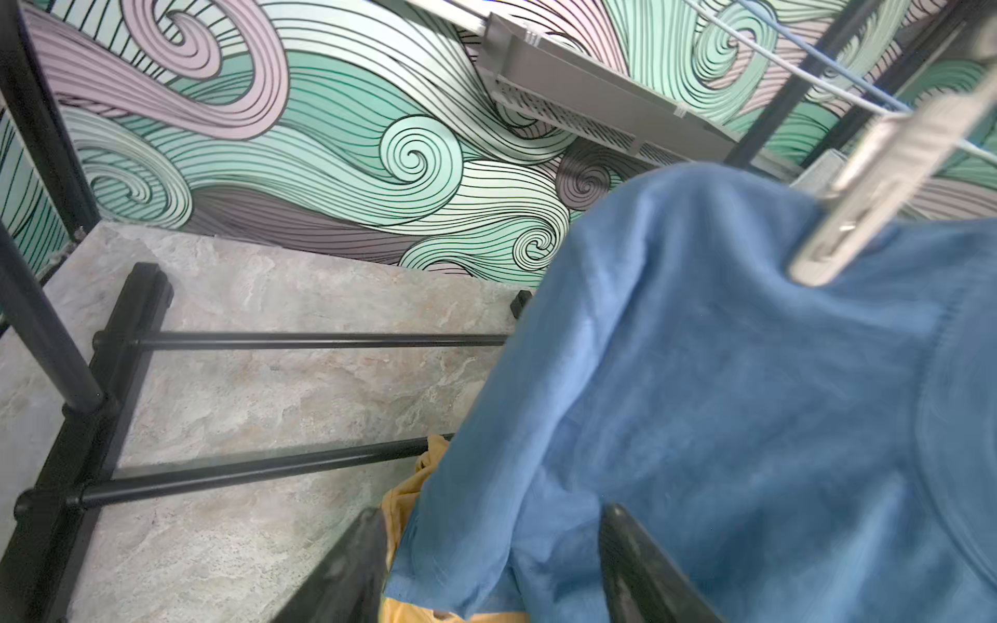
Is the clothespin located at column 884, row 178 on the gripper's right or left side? Right
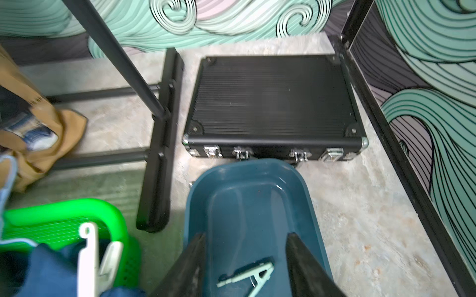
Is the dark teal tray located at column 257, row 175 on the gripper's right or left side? Right
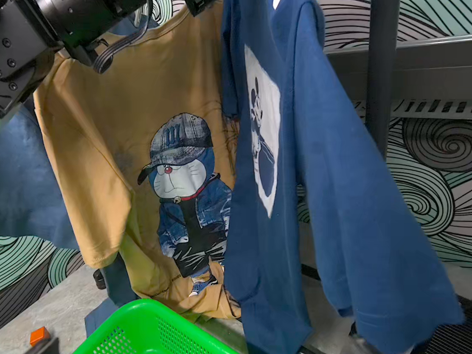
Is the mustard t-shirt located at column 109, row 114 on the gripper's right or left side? Left
